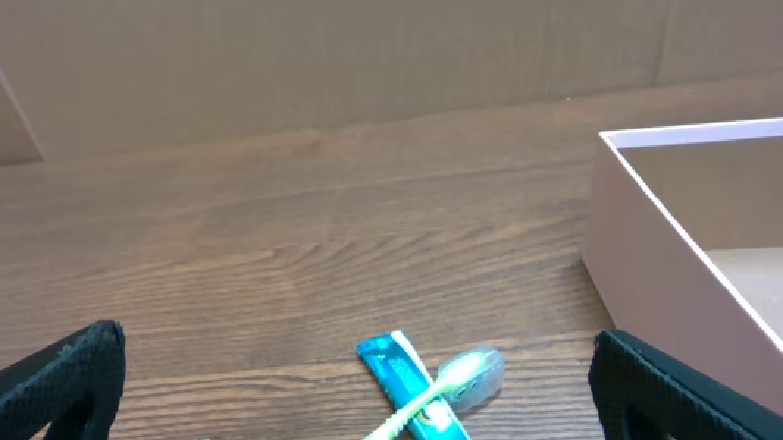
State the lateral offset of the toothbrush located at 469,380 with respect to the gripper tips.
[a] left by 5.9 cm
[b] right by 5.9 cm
[b]
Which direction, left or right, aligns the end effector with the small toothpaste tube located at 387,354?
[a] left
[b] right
[b]
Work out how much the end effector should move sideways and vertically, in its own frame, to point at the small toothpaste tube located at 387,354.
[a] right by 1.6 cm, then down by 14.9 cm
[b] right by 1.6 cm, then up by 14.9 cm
[a]
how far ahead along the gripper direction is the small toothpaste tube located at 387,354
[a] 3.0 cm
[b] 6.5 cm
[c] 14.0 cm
[c]
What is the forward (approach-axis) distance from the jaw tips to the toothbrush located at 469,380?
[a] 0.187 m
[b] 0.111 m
[b]
